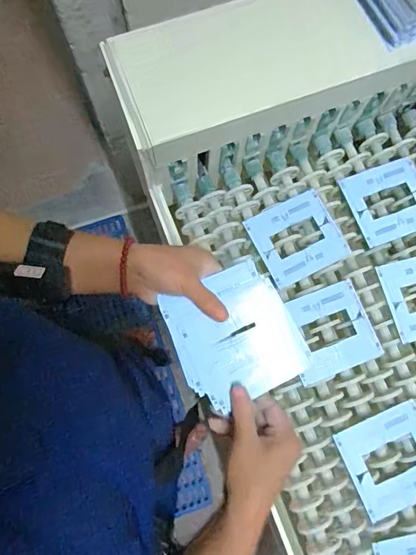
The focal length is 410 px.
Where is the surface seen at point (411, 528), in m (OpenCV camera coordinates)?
(0.232, 0.285, 0.470)

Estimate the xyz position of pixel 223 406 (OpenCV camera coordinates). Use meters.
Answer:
(0.016, 0.130, 0.419)

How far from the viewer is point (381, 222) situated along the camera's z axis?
54.6 centimetres

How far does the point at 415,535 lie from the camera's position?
0.465 m

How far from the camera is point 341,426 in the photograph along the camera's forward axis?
49.3 cm

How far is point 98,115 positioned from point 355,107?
70.6 centimetres

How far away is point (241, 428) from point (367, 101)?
44.5cm

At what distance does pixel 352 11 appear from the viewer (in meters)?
0.570

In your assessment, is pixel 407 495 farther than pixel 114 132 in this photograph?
No

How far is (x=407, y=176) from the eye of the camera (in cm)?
56.6

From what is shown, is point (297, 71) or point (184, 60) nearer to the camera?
point (184, 60)

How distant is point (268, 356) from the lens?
42.3cm

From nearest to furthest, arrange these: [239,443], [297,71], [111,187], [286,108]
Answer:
1. [239,443]
2. [286,108]
3. [297,71]
4. [111,187]

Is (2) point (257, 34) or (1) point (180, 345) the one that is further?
(2) point (257, 34)

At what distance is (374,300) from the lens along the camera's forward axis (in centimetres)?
53.2

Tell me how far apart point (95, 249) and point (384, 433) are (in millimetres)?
390

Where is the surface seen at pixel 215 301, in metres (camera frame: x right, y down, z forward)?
(0.007, 0.024, 0.415)

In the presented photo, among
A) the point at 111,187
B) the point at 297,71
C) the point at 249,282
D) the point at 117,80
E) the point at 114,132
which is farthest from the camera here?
the point at 111,187

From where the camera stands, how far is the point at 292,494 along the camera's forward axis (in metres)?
0.504

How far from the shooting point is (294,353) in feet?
1.389

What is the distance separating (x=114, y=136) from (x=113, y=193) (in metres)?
0.603

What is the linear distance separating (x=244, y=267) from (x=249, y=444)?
6.89 inches

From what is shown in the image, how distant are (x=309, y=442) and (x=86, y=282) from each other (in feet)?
1.055
